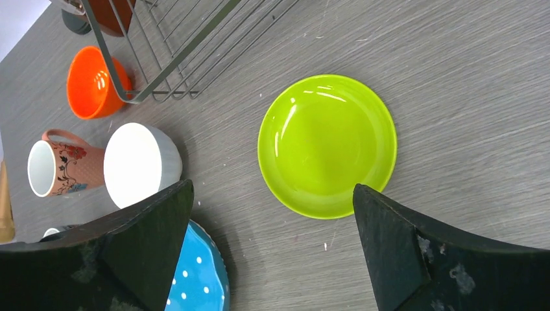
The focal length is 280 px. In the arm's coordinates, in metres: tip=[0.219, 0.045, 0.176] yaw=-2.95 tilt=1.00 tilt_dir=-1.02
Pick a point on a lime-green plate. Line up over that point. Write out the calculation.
Lime-green plate: at (327, 146)
Where the gripper would land: (349, 176)
Error right in the image ~ -0.023 m
Error up in the image ~ 0.032 m
Image right, in the arm's axes = (cos(yaw), sin(yaw)) = (cos(-2.95), sin(-2.95)) = (-0.982, -0.190)
Image up, in the arm's axes = (-sin(yaw), cos(yaw)) = (0.190, -0.982)
Move = error right * image right + error up * image up = -0.023 * (-0.982, -0.190) + 0.032 * (0.190, -0.982) = (0.029, -0.027) m
Target = tip + move = (0.219, 0.045) + (0.029, -0.027) = (0.248, 0.018) m
Distance to move = sqrt(0.029**2 + (-0.027)**2) = 0.040 m
Lined up to begin with (within 0.02 m)? 0.040 >= 0.02, so no
